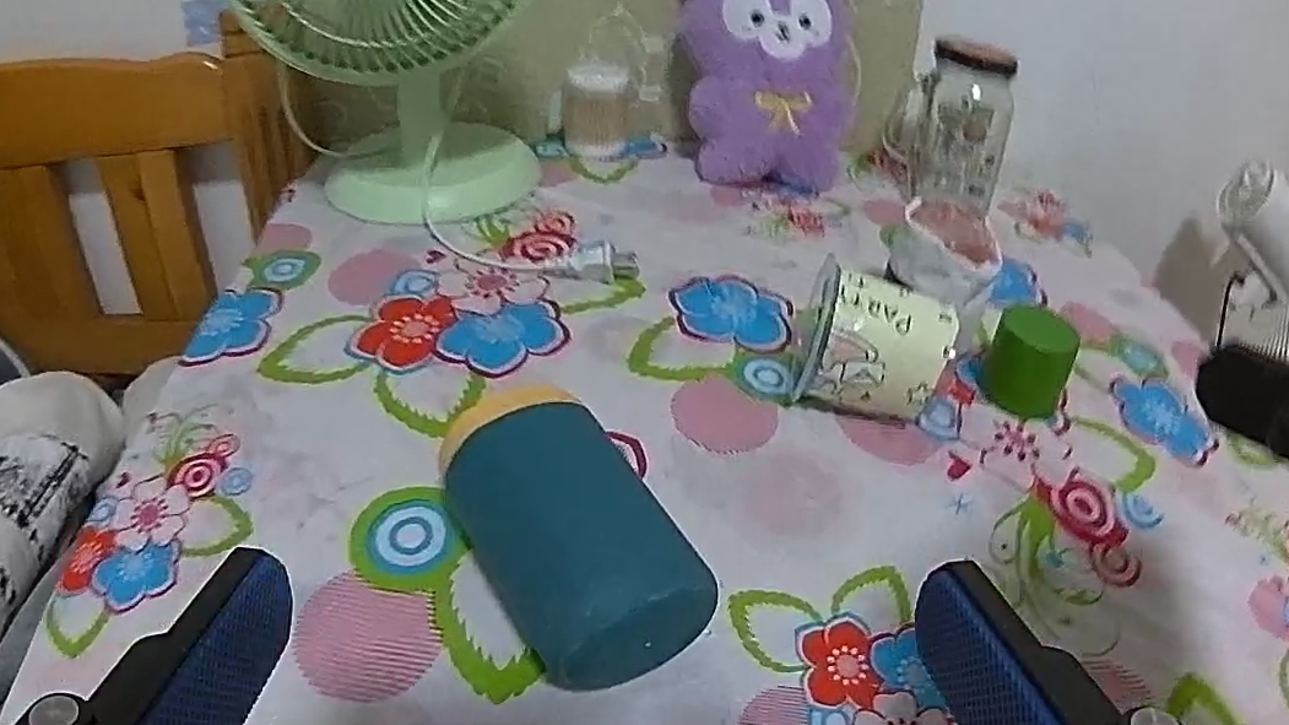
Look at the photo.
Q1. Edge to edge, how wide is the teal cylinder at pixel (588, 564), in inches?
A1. roughly 2.5 in

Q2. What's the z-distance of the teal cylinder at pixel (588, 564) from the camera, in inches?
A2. roughly 9.1 in

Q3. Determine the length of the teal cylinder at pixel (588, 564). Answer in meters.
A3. roughly 0.115 m

